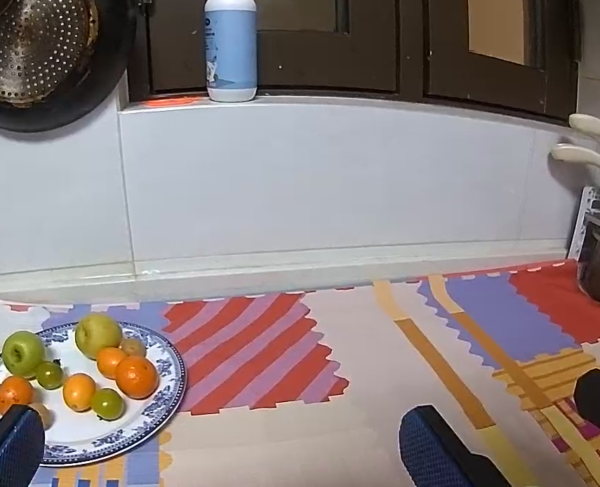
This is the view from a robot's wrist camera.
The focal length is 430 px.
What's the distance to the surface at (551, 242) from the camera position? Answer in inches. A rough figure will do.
27

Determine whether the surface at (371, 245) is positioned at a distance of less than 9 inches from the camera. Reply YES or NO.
NO

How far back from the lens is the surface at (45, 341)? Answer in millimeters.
413

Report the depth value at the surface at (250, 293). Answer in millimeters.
540

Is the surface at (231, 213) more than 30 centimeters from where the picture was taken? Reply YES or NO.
YES

